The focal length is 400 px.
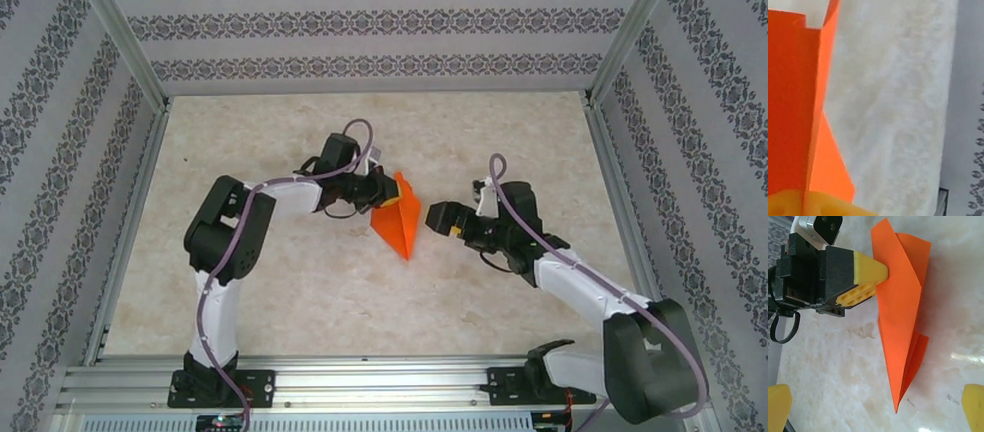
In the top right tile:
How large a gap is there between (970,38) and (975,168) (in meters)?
0.22

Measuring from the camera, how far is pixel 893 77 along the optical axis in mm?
339

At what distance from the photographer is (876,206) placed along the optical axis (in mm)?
361

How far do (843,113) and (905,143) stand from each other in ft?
0.57

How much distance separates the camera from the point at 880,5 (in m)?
0.28

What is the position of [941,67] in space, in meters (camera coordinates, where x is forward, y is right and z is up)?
(0.509, 0.078, 0.051)

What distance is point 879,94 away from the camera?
313 mm

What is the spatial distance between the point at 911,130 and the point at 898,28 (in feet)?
0.44

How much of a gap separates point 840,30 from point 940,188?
0.56 m

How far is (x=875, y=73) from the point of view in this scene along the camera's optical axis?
0.30 metres

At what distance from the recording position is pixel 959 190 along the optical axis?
729 mm

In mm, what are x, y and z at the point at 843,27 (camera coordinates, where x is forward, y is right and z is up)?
(231, -19, 47)

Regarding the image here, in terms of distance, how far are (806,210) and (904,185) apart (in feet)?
1.22

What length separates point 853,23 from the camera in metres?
0.24

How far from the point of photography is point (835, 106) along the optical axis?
0.24 m

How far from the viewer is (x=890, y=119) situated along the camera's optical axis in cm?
35.4

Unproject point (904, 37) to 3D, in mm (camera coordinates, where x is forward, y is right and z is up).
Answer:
(350, 24, 61)

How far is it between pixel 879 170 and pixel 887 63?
0.308 ft
